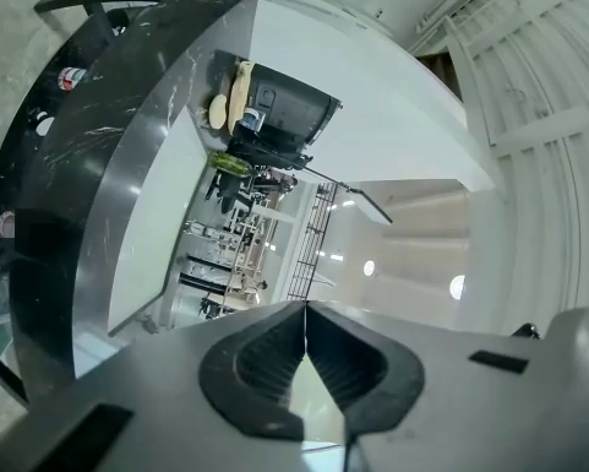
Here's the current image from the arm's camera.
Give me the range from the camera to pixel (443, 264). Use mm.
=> Roughly 4044 mm.
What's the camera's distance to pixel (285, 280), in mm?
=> 6367 mm, roughly.
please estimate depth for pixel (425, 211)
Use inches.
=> It's 190.6 in away.
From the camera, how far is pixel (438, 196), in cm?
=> That's 447.5 cm.
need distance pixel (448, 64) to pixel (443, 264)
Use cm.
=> That's roughly 443.8 cm.
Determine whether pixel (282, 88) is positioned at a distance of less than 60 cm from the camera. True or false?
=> False.
